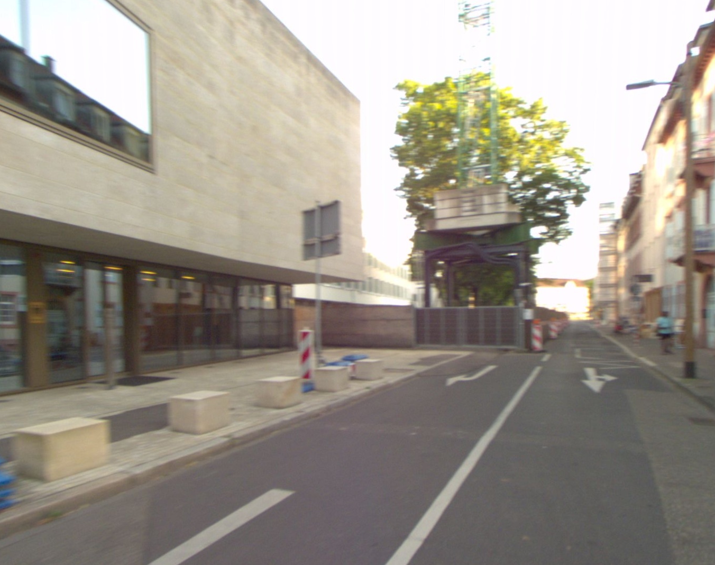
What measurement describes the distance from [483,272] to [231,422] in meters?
40.5

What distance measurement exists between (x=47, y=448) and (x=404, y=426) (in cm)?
473

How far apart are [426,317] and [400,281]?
176ft

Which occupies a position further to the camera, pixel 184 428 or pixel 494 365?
pixel 494 365

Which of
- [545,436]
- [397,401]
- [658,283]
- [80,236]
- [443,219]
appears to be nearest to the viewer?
[545,436]

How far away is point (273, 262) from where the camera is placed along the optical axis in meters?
14.2

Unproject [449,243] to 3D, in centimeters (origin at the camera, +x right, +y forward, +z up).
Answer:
(537, 2851, 219)

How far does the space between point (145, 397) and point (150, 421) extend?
2431mm

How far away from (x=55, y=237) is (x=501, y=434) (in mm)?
7831

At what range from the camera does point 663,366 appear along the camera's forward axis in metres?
14.5

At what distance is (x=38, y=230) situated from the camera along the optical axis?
7559 millimetres

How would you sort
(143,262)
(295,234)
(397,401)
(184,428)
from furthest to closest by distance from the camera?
1. (295,234)
2. (143,262)
3. (397,401)
4. (184,428)

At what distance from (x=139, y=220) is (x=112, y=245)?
0.70m

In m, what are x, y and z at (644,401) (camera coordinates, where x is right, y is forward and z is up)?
(5.58, 9.19, -2.33)

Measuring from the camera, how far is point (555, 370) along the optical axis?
14365 millimetres

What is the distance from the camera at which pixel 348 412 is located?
8856mm

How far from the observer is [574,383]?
11502 millimetres

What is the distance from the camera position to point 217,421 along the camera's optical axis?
6.40 m

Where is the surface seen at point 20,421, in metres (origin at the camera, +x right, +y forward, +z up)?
(-5.31, 7.37, -2.20)

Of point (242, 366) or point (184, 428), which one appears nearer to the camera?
point (184, 428)

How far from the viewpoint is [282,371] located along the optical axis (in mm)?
14284

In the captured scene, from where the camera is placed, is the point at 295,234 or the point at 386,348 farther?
the point at 386,348

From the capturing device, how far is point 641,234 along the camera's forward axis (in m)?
39.2
